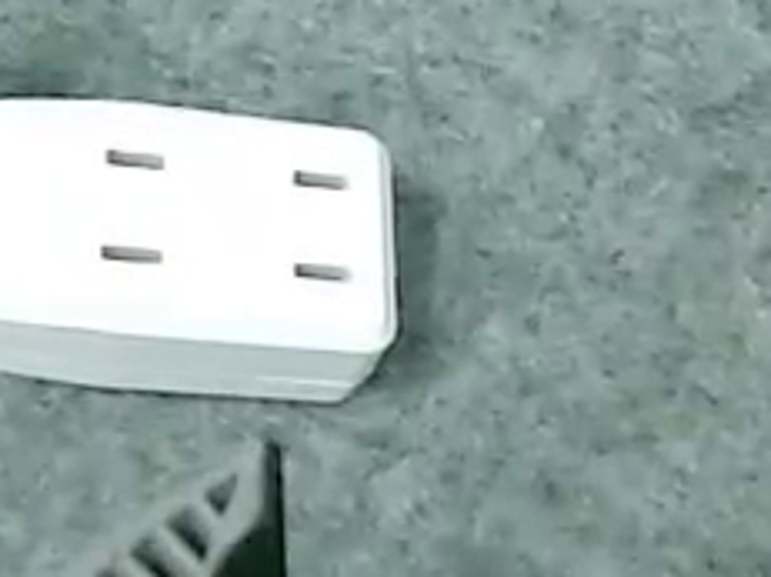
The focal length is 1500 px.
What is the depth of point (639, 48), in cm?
22.3
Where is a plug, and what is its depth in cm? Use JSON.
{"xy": [121, 241], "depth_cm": 17.3}
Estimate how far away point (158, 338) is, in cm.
17.4
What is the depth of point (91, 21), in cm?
21.9
